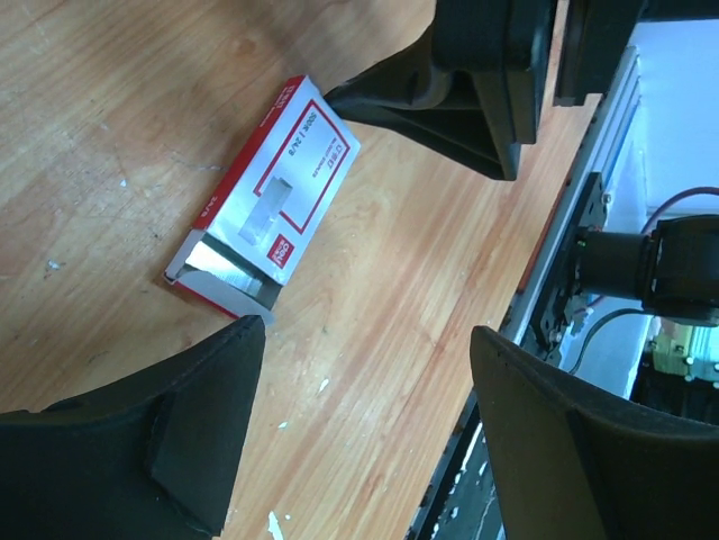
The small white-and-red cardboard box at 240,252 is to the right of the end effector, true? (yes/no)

no

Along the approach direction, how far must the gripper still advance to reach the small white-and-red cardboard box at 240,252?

Roughly 0.018 meters ahead of the tips.

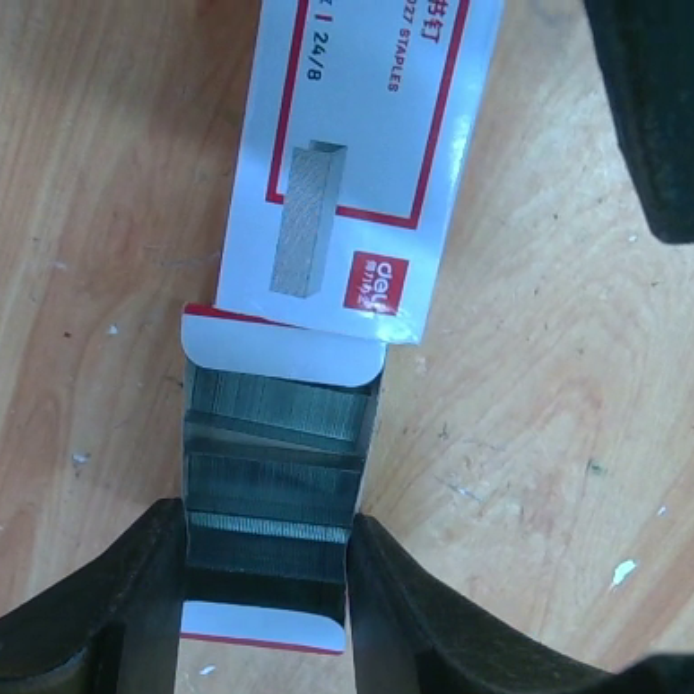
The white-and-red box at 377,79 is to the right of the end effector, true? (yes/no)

yes

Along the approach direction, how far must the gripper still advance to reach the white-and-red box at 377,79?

Roughly 0.036 meters ahead of the tips.

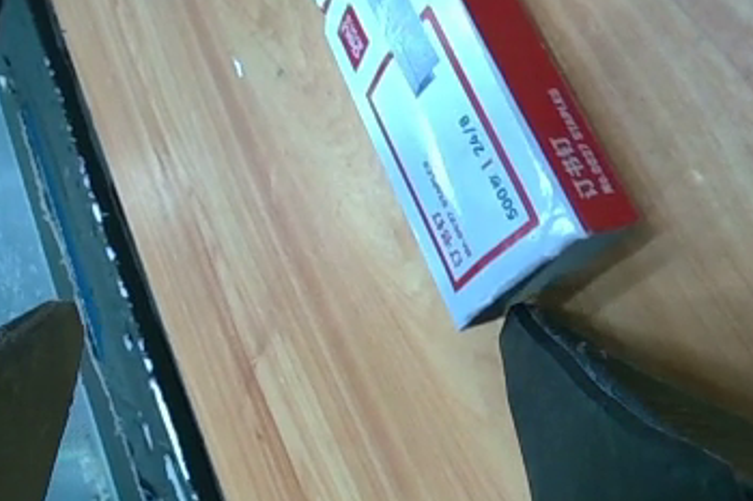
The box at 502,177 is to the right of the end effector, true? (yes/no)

yes

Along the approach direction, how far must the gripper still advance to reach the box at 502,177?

Roughly 0.009 meters ahead of the tips.

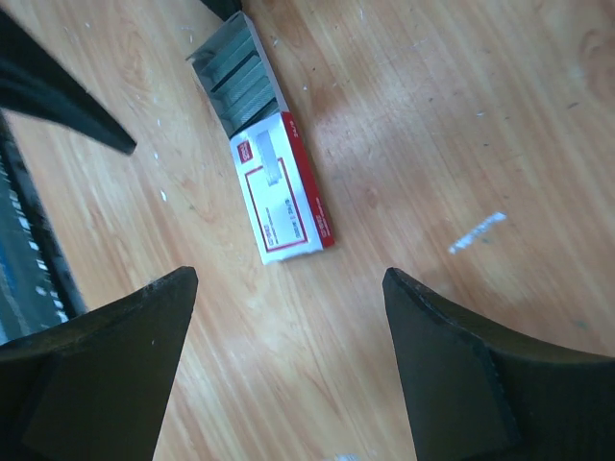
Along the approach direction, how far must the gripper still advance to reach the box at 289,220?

Roughly 0.040 meters ahead of the tips.

